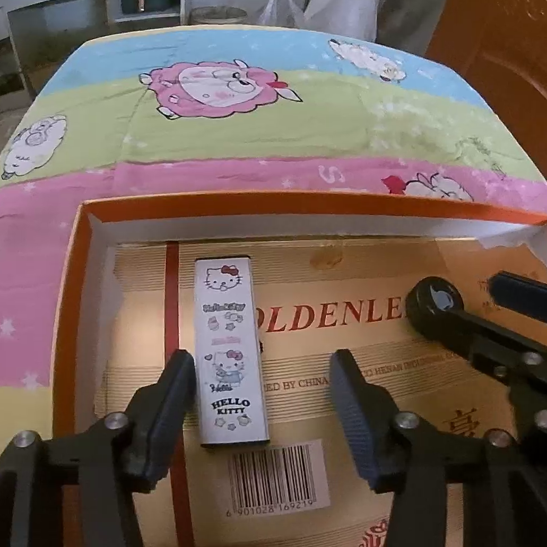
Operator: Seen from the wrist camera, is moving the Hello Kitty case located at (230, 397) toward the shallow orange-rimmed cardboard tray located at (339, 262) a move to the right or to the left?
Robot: right
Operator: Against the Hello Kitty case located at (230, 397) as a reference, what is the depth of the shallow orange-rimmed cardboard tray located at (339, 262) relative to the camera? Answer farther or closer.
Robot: farther
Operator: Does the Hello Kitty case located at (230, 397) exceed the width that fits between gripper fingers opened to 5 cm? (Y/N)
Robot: N
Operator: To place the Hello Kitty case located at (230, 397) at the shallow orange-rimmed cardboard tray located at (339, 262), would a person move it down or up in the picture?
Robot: up
